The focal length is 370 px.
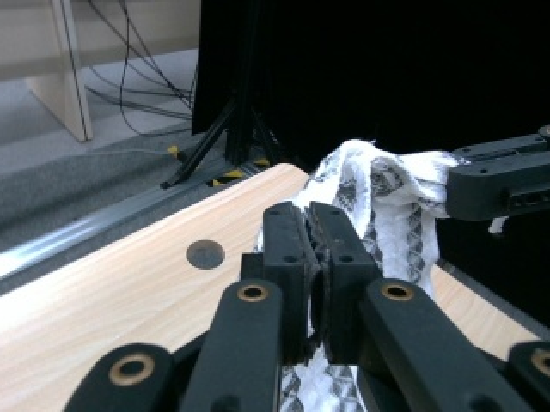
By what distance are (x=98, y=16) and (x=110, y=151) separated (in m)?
0.516

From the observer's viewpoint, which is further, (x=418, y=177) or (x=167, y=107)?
(x=167, y=107)

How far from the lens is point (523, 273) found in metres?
0.954

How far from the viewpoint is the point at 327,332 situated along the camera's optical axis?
0.260 feet

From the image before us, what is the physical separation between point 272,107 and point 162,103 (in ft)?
2.418

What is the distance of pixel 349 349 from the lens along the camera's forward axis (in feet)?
0.258

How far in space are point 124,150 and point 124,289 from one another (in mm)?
1301

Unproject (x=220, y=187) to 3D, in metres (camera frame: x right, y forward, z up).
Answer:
(-0.225, 1.546, 0.075)

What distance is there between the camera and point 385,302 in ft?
0.218

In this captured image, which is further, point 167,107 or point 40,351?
point 167,107

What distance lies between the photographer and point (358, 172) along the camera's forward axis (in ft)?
0.436

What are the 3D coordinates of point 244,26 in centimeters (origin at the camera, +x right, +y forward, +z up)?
(-10.0, 123.3, 59.6)

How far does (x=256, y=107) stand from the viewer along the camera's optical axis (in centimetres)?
146.6

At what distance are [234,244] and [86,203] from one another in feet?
3.427

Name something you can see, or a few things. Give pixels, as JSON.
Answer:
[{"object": "cloth", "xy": [389, 196]}]

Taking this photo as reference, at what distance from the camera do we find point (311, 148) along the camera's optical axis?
139.5 cm

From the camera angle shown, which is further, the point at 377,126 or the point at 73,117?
the point at 73,117

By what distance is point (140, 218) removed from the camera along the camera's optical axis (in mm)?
1357
